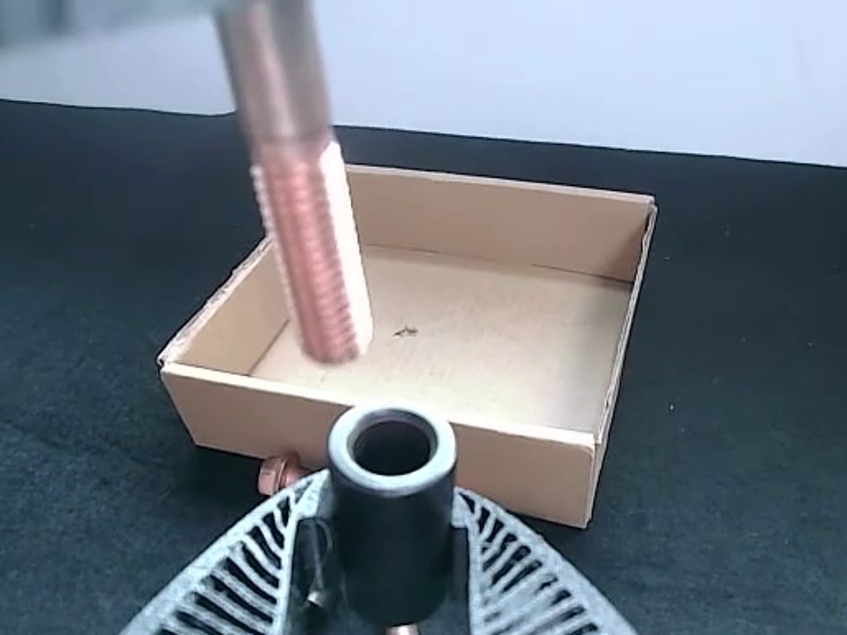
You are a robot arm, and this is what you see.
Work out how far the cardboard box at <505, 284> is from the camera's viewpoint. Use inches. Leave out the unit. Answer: 13.9
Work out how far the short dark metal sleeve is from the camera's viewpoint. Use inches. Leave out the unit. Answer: 5.1
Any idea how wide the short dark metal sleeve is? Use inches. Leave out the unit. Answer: 0.7
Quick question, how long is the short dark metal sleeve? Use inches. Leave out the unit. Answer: 1.5
